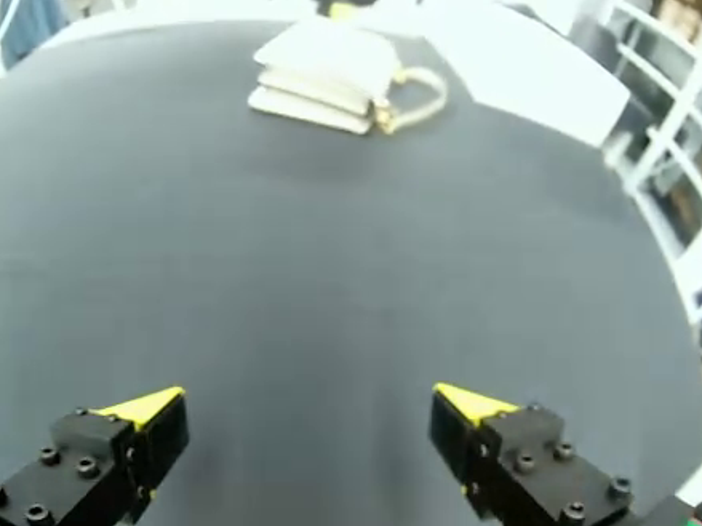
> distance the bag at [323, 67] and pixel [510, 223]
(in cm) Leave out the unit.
24.5
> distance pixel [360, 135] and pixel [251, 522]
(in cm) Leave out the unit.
34.5
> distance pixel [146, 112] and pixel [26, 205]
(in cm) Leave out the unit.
17.2
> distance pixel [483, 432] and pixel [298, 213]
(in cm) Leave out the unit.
21.3
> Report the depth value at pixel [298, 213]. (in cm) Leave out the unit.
26.0
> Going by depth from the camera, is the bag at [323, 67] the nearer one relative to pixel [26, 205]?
No.
